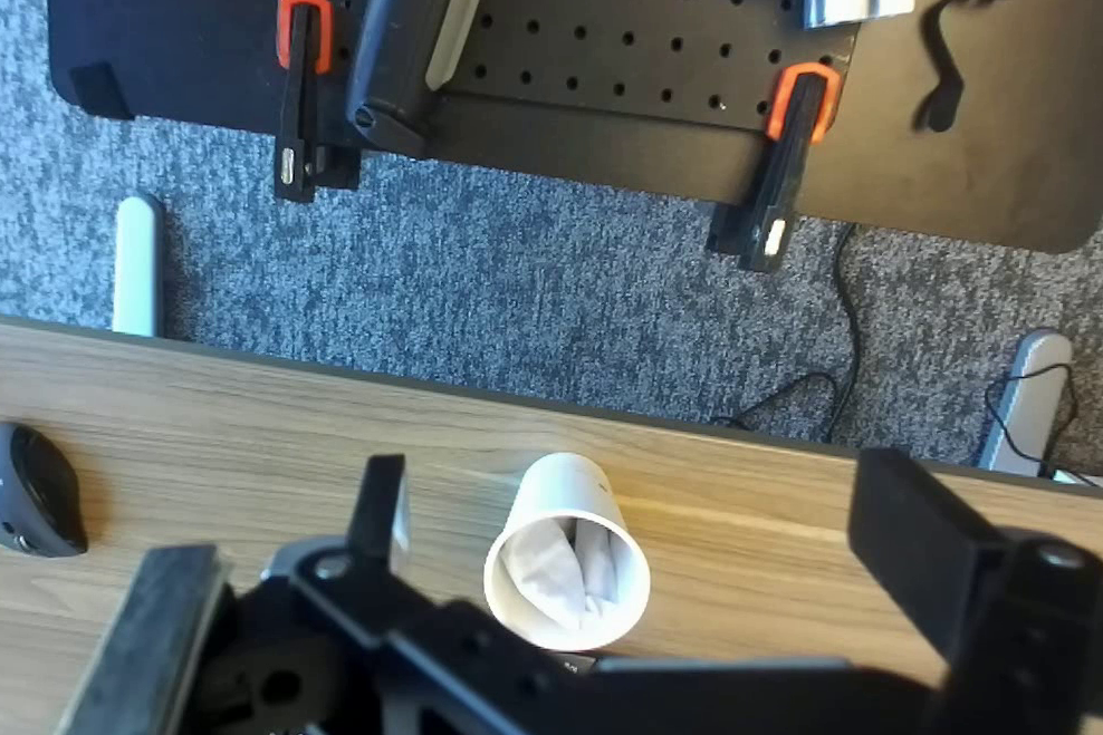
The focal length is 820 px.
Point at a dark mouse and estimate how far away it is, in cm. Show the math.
Position in the image: (22, 484)
Opposite edges: (13, 423), (32, 555)
Apparent size = √((32 − 13)² + (555 − 423)²) = 133 px
Physical size ≈ 9.2 cm
Distance from the camera = focal length × physical size / apparent size = 820 × 9.2 / 133 = 56.7 cm
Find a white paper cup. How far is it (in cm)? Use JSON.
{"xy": [563, 493], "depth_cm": 46.8}
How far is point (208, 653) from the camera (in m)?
0.101
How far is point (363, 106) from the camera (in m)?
0.430
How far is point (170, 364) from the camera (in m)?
0.546
